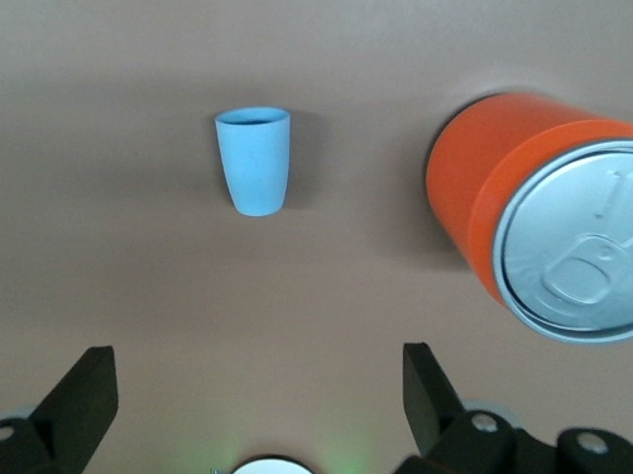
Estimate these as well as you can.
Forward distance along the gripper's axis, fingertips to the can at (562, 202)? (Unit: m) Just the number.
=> 0.190
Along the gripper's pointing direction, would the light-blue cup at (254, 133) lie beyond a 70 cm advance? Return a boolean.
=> False
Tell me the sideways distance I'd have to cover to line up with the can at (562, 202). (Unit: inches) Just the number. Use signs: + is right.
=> +8.2
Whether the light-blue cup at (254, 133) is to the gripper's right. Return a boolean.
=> False
